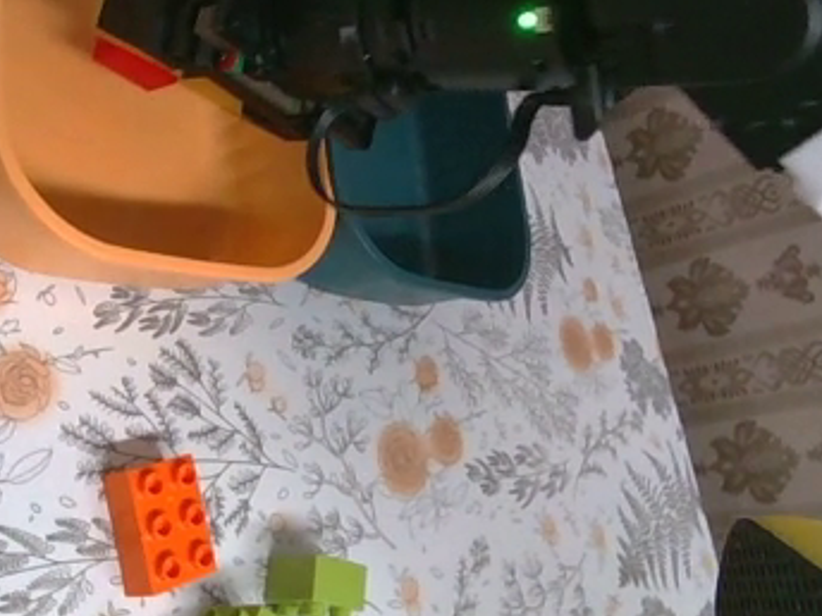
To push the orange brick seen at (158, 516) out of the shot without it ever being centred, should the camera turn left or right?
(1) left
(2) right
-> 2
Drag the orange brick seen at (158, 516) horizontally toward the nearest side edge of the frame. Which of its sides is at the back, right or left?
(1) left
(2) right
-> 2
